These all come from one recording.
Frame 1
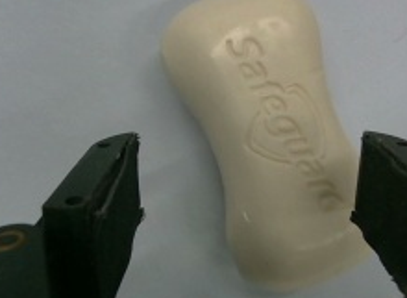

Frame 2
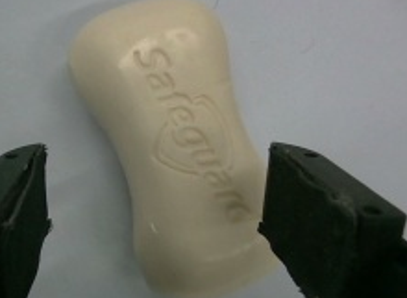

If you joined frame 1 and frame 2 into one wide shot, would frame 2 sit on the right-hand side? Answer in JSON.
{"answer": "yes"}
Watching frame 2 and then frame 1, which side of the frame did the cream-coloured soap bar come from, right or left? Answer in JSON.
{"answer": "left"}
